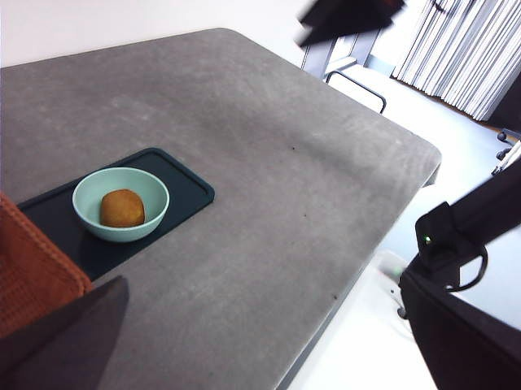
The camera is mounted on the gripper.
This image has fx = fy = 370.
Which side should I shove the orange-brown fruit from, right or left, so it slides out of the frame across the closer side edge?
Right
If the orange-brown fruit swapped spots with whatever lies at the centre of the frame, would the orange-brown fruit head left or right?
Right
